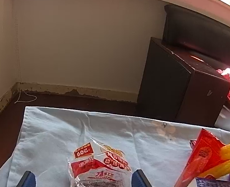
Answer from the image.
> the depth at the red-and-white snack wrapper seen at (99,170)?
The red-and-white snack wrapper seen at (99,170) appears at a camera distance of 7.4 inches.
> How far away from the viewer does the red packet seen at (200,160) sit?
Judging by eye, the red packet seen at (200,160) is 8.3 inches from the camera.
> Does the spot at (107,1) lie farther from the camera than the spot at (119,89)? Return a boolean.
false
